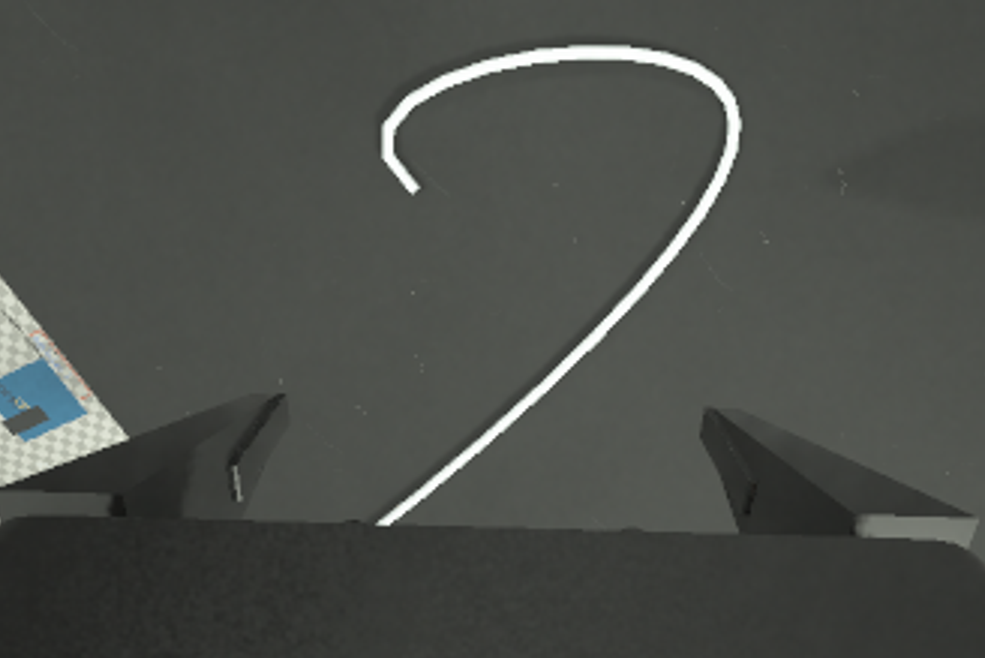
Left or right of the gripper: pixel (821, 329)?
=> right
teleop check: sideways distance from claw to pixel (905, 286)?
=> right by 23.9 cm
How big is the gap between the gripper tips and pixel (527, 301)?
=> around 22.4 cm
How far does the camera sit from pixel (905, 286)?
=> around 35.4 cm
